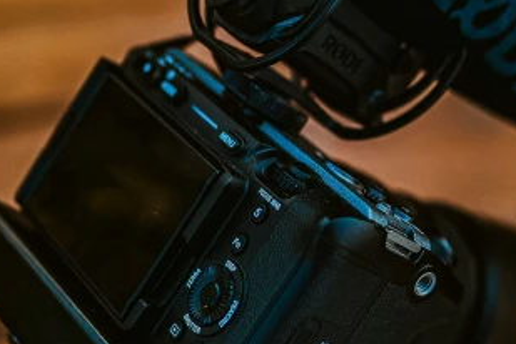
Query: distance camera the control dial at column 212, row 296
Result: ~579 millimetres
Query: How much length does the control dial at column 212, row 296 have?
Result: ~30 millimetres
